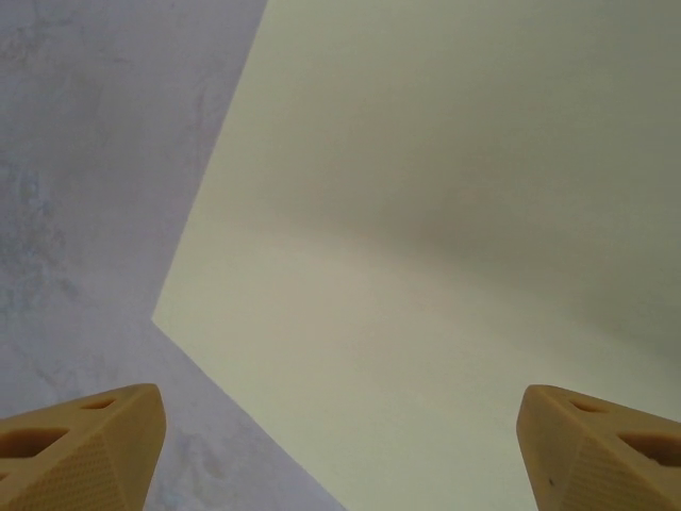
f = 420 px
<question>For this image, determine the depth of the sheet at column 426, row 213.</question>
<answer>14.0 cm</answer>
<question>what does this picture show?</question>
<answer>it shows a blank, pale yellowish sheet on a blotchy grey surface, seen between two tan gripper fingers.</answer>
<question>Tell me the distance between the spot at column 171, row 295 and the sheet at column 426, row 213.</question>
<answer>13.1 cm</answer>
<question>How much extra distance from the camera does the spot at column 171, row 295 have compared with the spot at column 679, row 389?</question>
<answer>9.6 cm</answer>
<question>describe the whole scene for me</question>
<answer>a plain, pale yellowish sheet covers most of the view, with a soft shadow across it. it lies on a mottled grey surface that shows along the left and bottom left. two tan gripper fingers poke in at the bottom corners.</answer>
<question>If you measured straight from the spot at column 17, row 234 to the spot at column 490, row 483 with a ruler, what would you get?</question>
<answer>31.7 cm</answer>
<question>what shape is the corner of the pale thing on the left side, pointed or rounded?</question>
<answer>it comes to a sharp point with straight edges on both sides.</answer>
